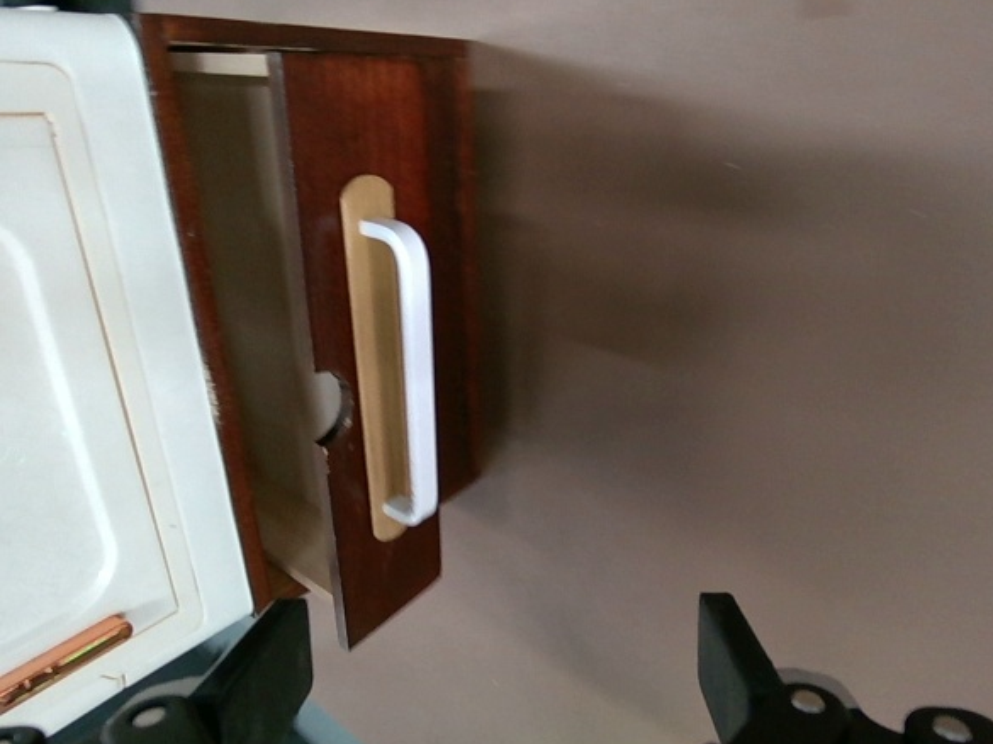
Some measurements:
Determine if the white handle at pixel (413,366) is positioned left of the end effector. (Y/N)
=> Y
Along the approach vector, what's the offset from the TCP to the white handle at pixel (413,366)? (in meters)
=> around 0.21 m
